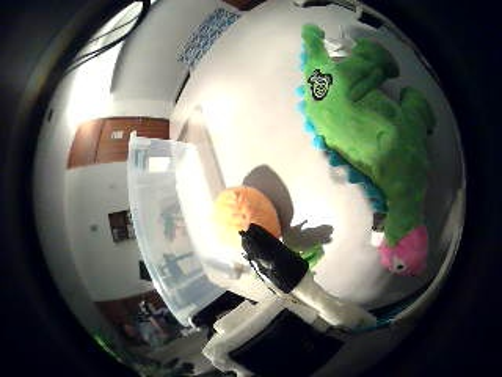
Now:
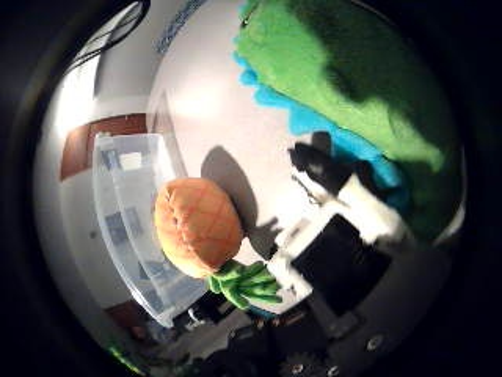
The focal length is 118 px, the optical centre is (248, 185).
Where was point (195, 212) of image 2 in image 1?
[257, 212]
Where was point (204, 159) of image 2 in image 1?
[249, 173]
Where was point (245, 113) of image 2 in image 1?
[291, 146]
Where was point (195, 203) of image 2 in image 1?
[256, 205]
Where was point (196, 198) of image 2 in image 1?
[257, 201]
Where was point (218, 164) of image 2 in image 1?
[263, 178]
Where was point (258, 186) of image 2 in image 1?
[296, 197]
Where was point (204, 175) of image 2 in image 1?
[248, 185]
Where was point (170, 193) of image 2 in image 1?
[237, 196]
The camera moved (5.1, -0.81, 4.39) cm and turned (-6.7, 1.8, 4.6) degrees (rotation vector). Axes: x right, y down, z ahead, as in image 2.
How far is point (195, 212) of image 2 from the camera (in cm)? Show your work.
Same point in image 1: (257, 212)
Lens distortion: small
With the camera's turn undone = (257, 212) rotated by (6.7, -1.8, -4.6) degrees = (255, 197)
Parallax in x = 255 − 195 = 60 px
Pixels from centre = 255 − 248 = 7 px
Depth = (focal length × move right − pixels from centre × move ahead) ÷ parallax = (118 × 5.1 − 7 × 4.39) ÷ 60 = (601.8 − 30.73) ÷ 60 = 571.07 ÷ 60 = 9.5 cm
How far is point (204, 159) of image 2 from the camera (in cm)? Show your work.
Same point in image 1: (249, 173)
Lens distortion: small
With the camera's turn undone = (249, 173) rotated by (6.7, -1.8, -4.6) degrees = (244, 159)
Parallax in x = 244 − 204 = 40 px
Pixels from centre = 244 − 248 = -4 px
Depth = (focal length × move right − pixels from centre × move ahead) ÷ parallax = (118 × 5.1 − (-4) × 4.39) ÷ 40 = (601.8 − (-17.56)) ÷ 40 = 619.36 ÷ 40 = 15.5 cm
